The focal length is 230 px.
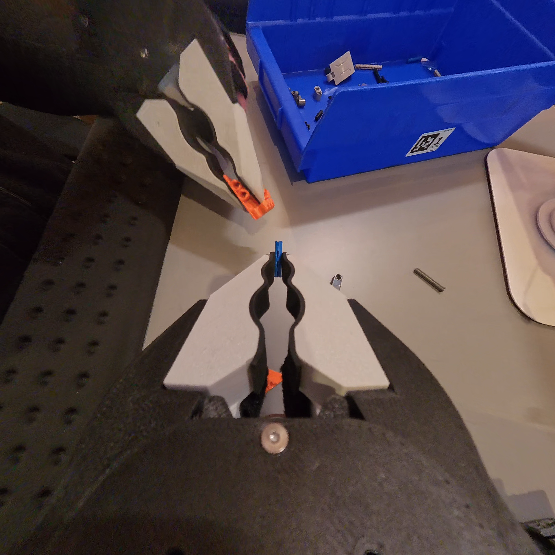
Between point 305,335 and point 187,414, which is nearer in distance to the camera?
point 187,414

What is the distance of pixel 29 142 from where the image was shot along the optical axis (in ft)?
0.727

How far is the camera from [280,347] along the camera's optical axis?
0.646 feet

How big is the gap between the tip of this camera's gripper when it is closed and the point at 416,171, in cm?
23.5

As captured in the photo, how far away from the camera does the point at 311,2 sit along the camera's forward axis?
264 mm

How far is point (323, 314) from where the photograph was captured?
0.087 meters

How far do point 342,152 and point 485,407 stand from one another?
25.3 cm

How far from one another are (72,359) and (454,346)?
1.002 ft

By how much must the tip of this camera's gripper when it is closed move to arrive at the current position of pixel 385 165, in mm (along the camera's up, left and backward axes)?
(114, -123, -114)

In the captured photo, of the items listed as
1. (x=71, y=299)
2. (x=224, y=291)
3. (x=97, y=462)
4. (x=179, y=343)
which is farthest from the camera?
(x=71, y=299)

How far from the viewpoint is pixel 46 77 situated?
0.818 feet

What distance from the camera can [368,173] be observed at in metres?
0.272

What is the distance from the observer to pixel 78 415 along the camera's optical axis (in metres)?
0.153

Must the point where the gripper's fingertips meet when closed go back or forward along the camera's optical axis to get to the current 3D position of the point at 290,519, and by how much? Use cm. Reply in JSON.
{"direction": "back", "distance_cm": 11.3}

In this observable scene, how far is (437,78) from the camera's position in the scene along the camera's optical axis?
172mm

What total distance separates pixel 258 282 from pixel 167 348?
0.045 meters

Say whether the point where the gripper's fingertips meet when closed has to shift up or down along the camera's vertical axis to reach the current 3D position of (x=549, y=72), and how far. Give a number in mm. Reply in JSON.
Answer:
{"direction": "up", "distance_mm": 159}

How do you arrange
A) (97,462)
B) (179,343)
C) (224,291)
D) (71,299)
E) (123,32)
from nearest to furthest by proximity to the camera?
(97,462), (179,343), (224,291), (123,32), (71,299)

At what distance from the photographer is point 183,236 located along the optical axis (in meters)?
0.226

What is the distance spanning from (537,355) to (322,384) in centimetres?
26.6

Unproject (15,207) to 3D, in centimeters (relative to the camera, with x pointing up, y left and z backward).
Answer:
(5.4, 20.1, -17.8)

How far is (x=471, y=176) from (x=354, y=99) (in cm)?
21.3

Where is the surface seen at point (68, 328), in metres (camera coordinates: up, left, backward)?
(-0.038, 0.153, -0.171)

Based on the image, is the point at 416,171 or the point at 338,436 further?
the point at 416,171

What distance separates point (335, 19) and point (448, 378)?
0.414m

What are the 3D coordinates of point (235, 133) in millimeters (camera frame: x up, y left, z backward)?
(97, 29, -157)

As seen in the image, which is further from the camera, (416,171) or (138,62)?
(416,171)
